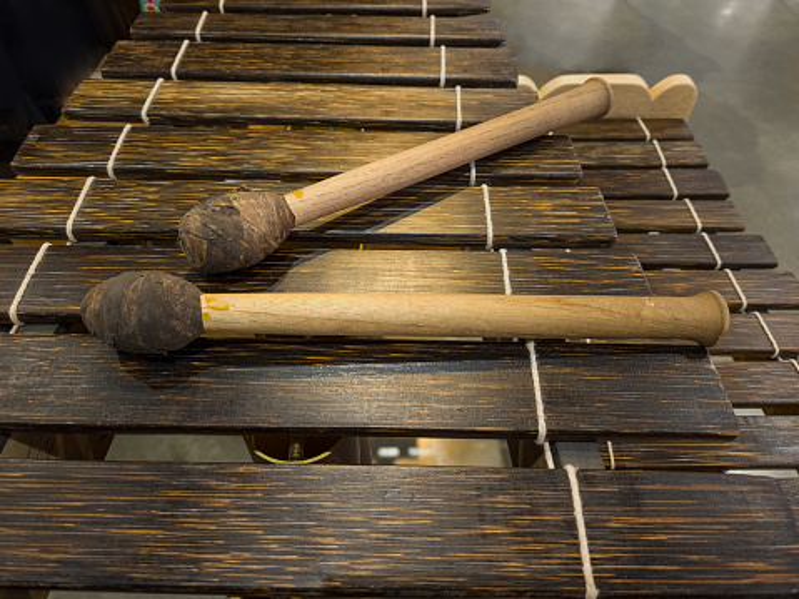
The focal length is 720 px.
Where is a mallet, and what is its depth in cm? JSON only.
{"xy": [386, 316], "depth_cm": 33.4}
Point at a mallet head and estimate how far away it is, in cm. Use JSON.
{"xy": [144, 312], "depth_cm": 32.0}
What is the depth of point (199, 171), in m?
0.426
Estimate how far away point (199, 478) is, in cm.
30.9
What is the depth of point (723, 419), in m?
0.329
